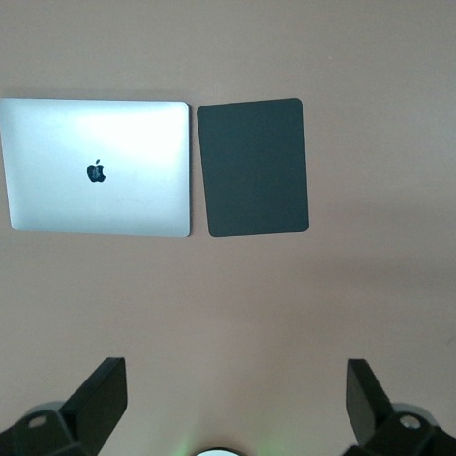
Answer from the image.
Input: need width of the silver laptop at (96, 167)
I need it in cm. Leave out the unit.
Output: 21
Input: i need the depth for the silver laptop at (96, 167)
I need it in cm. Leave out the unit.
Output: 60
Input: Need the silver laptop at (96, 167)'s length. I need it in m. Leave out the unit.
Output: 0.31
